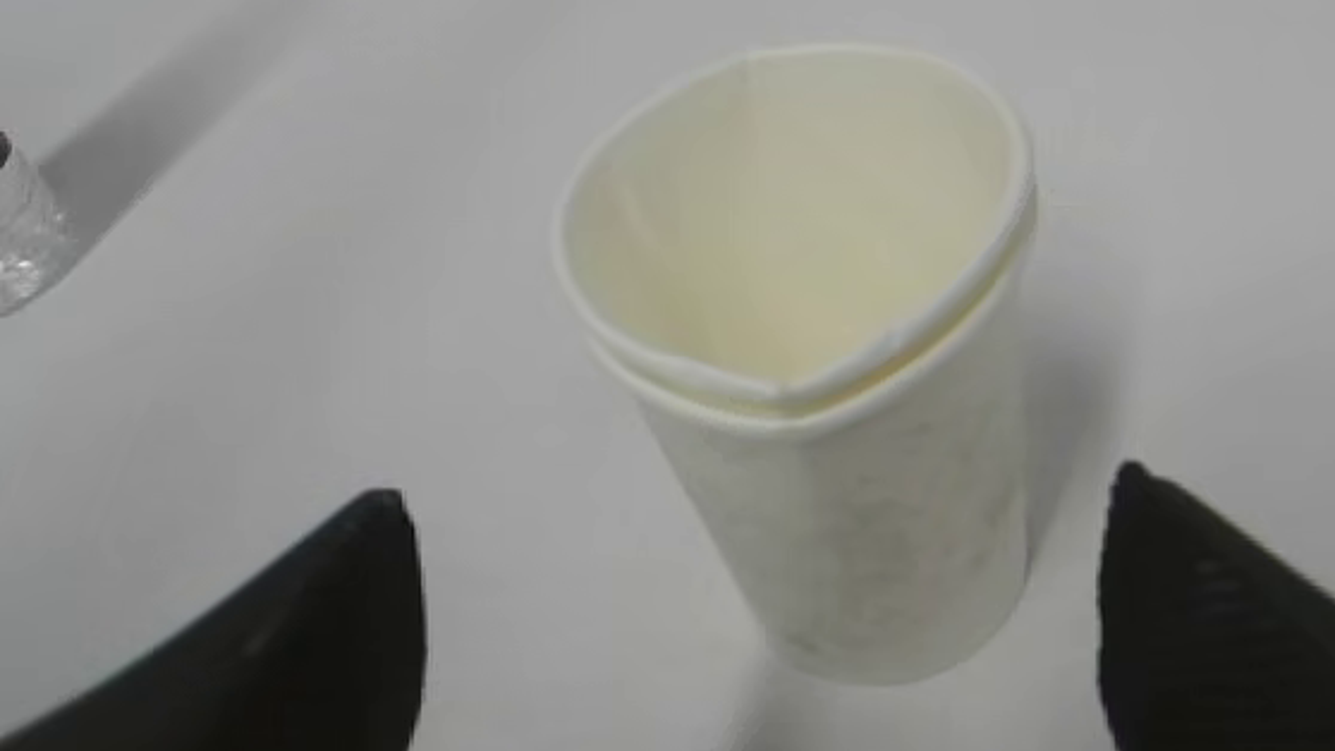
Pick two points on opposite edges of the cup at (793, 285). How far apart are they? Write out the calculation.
True size ≈ 10.7 cm
Endpoints: (783, 656), (800, 49)
Size in pixels = sqrt((800 - 783)^2 + (656 - 49)^2) = 607 px
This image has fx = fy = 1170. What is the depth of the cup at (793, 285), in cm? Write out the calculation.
Depth = focal length * true size / size in pixels = 1170 * 10.7 / 607 = 20.6 cm
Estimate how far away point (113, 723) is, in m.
0.07
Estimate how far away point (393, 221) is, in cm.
35.7
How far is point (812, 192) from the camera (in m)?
0.20
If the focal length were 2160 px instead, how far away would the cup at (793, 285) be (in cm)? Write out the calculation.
Depth = focal length * true size / size in pixels = 2160 * 10.7 / 607 = 38.1 cm
